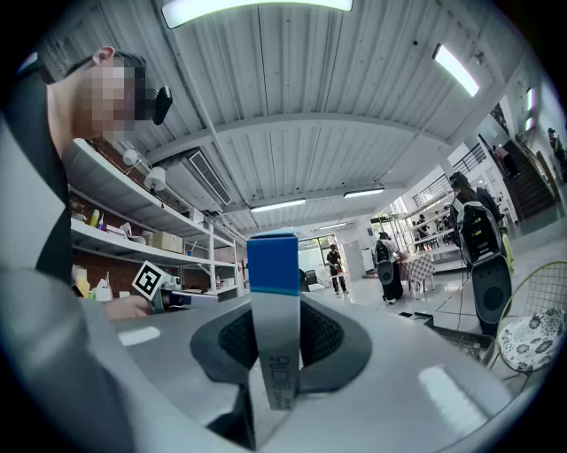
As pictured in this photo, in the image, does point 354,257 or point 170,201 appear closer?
point 170,201

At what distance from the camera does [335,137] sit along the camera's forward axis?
177.4 cm

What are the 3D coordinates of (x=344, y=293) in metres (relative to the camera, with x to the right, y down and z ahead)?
(1.987, 2.188, 3.884)

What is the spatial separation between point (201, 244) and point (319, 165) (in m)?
2.792

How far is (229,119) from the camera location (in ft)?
4.180

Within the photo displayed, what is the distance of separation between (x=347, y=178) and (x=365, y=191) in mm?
539

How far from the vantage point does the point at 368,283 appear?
4.160 m

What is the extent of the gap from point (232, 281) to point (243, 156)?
2228 mm

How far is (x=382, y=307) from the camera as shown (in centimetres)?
203.3

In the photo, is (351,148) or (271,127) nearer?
(271,127)

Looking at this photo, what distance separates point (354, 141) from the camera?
1851 millimetres

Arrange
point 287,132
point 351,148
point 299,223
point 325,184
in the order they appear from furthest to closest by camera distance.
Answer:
point 299,223
point 325,184
point 351,148
point 287,132

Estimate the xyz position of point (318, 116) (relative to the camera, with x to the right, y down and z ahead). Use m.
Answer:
(0.427, -1.344, 1.327)

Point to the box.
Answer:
(273,265)

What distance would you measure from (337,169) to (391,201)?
333.5 centimetres

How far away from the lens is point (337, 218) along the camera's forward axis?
4759 mm

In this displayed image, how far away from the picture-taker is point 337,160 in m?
2.283

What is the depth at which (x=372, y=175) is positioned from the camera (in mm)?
2859
